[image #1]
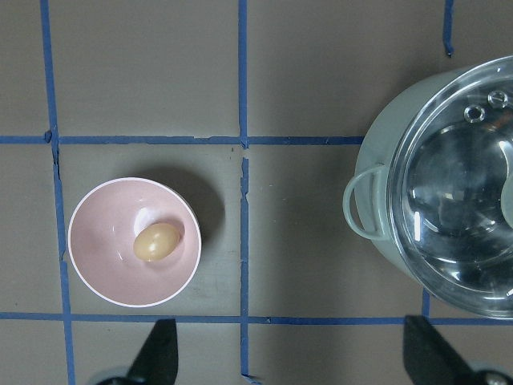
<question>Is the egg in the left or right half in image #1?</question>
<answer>Left</answer>
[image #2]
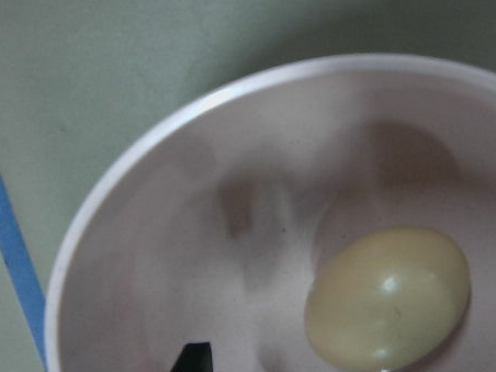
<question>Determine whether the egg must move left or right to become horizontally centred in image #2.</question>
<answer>Left</answer>
